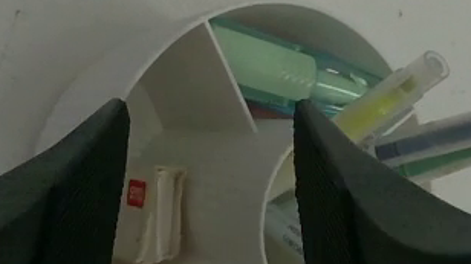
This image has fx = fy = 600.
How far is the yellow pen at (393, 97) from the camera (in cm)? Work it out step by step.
Physical span ≈ 1.2 cm
Opposite edges: (381, 80), (406, 115)
Span in the image = √((406 - 381)² + (115 - 80)²) = 43 px
Distance from the camera = focal length · physical span / span in the image = 600 · 1.2 / 43 = 16.7 cm
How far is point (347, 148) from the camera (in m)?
0.11
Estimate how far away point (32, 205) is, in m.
0.08
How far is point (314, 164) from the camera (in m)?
0.12
